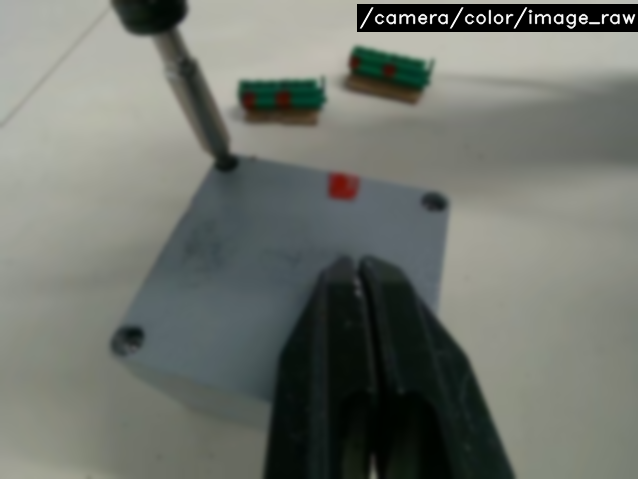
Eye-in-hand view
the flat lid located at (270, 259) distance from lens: 10.6 cm
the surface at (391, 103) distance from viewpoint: 24.3 cm
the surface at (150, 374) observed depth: 9.7 cm
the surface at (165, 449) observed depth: 13.4 cm
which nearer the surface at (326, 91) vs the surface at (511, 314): the surface at (511, 314)
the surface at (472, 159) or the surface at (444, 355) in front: the surface at (444, 355)
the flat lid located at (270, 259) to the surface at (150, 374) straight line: 4.1 cm
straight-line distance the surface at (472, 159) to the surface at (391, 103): 6.2 cm
